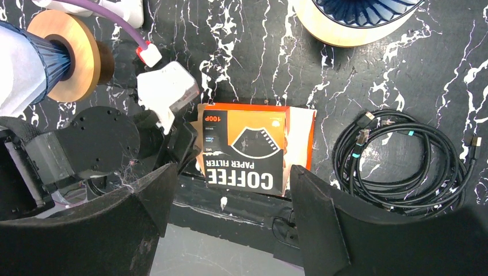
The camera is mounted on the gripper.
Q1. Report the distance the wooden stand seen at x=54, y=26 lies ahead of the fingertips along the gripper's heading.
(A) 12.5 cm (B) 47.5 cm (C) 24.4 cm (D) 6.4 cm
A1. (C)

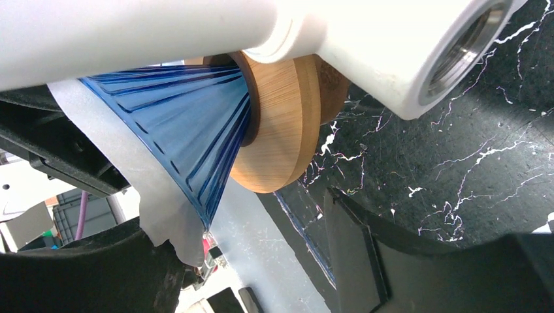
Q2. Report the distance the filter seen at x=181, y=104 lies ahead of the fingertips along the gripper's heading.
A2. 0.8 cm

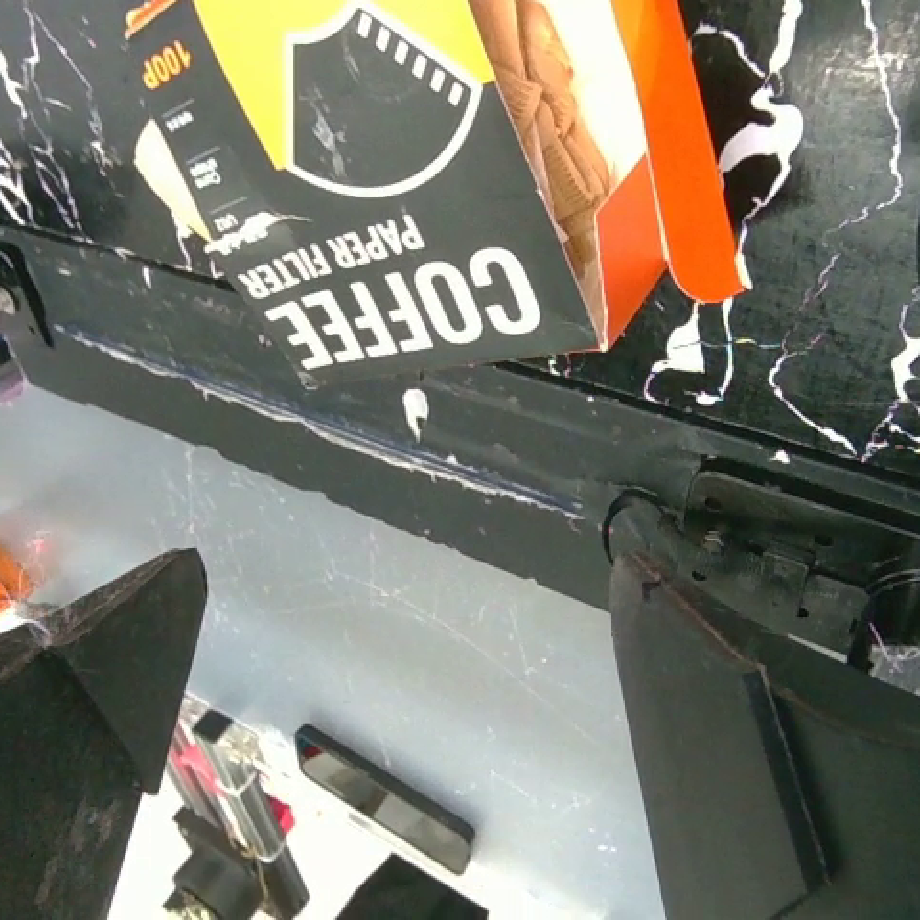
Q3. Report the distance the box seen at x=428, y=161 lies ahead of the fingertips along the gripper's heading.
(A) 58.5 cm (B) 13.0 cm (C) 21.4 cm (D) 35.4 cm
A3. (B)

